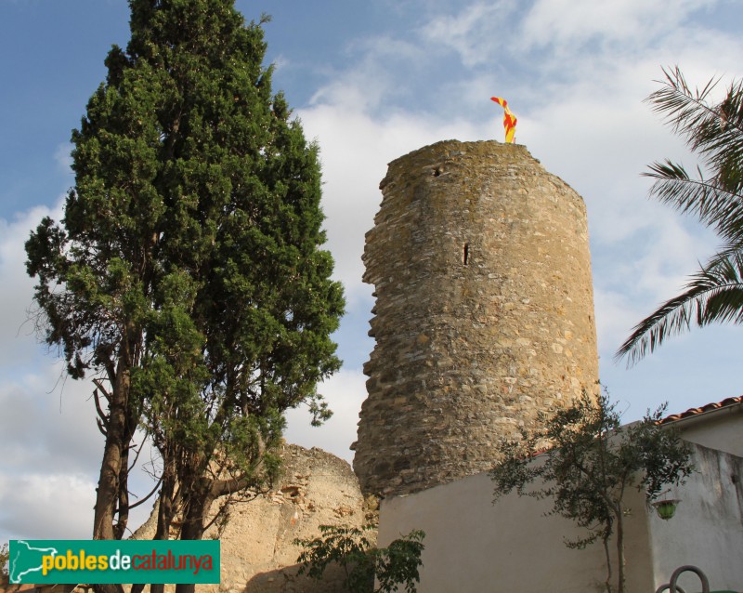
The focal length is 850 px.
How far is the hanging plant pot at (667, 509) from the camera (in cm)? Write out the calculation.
Opposite edges: (652, 503), (678, 503)
Physical size ≈ 21.0 cm
Apparent size = 678 - 652 = 26 px
Depth = focal length · physical size / apparent size = 850 · 21.0 / 26 = 686.5 cm
